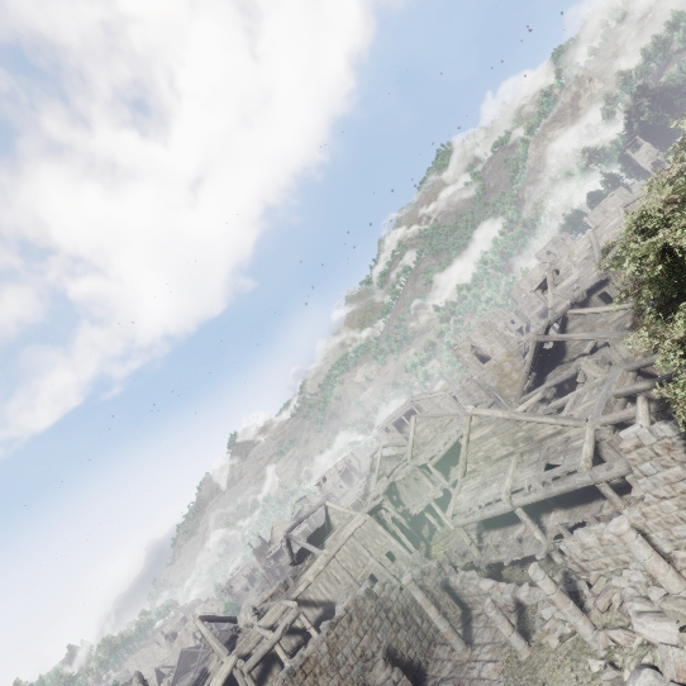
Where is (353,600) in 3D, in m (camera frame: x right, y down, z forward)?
(0.52, 12.35, 18.67)

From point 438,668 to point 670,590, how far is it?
1208 cm

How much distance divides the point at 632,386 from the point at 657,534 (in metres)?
7.09

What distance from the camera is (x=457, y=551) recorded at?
73.4 feet

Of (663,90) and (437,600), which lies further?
(663,90)

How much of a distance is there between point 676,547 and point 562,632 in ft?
16.1

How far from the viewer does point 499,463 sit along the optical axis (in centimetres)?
2095

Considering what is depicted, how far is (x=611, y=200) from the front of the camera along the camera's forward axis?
192ft

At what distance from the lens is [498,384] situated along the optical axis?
52.1 m

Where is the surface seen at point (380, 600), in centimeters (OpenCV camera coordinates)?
(183, 1269, 1922)

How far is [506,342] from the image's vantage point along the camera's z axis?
51325 mm

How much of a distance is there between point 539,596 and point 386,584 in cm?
702

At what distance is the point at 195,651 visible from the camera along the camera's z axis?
6487 cm

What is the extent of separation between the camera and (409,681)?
16885mm

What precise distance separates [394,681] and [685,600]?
12323 millimetres

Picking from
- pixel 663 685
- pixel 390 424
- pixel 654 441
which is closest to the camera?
pixel 663 685

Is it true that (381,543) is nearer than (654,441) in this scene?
No

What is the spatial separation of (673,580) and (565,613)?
144 inches

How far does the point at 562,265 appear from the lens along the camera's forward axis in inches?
1410

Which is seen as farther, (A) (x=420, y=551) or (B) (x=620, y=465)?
(A) (x=420, y=551)

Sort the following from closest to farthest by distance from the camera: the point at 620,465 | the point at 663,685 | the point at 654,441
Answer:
1. the point at 663,685
2. the point at 654,441
3. the point at 620,465

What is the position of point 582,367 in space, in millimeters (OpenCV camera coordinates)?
(12730, 1422, 21841)

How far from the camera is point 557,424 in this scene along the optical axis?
18102 mm
